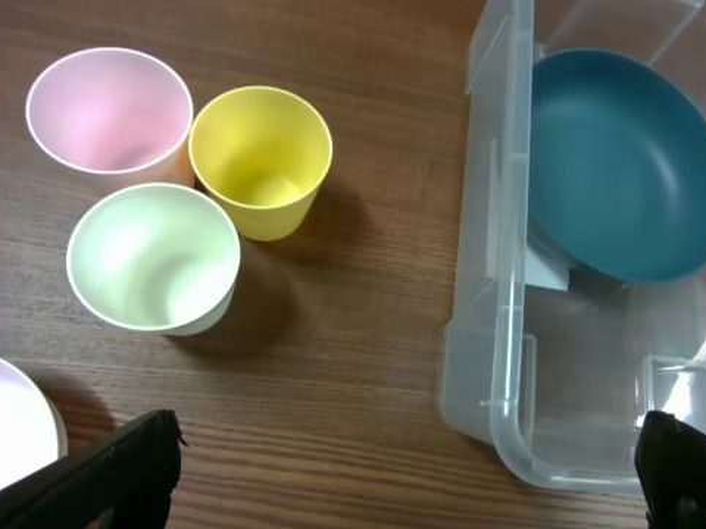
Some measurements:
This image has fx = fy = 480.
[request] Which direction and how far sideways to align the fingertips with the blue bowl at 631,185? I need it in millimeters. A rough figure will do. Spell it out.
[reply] right one hundred ninety millimetres
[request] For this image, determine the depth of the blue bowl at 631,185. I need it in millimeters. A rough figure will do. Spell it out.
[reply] four hundred eleven millimetres
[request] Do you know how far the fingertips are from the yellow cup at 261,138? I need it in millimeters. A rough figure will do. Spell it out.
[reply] two hundred sixty-four millimetres
